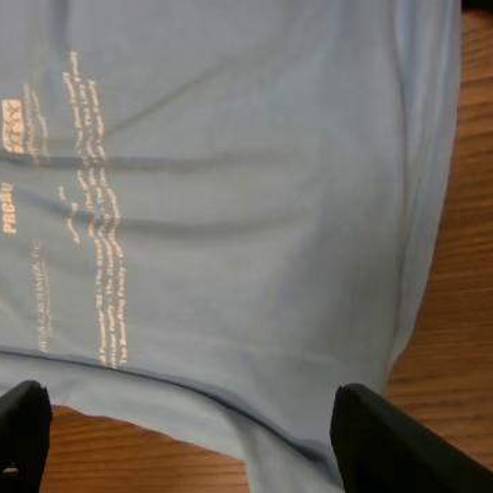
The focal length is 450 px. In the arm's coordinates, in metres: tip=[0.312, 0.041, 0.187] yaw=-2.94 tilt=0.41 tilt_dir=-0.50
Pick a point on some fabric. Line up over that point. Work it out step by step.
Fabric: pixel (100, 190)
Spot straight below the gripper: (292, 248)
Offset right in the image ~ -0.136 m
Offset up in the image ~ 0.034 m
Image right, in the arm's axes = (cos(yaw), sin(yaw)) = (cos(-2.94), sin(-2.94)) = (-0.980, -0.200)
Image up, in the arm's axes = (-sin(yaw), cos(yaw)) = (0.200, -0.980)
Move = offset right * image right + offset up * image up = -0.136 * (-0.980, -0.200) + 0.034 * (0.200, -0.980) = (0.140, -0.006) m
Target = tip + move = (0.312, 0.041) + (0.140, -0.006) = (0.452, 0.035) m
Length of the move = sqrt(0.140**2 + (-0.006)**2) = 0.140 m
Lined up before the move (within 0.02 m)? 0.140 >= 0.02, so no
